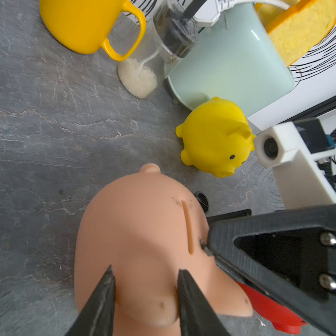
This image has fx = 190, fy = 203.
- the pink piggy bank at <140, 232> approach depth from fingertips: 0.019 meters
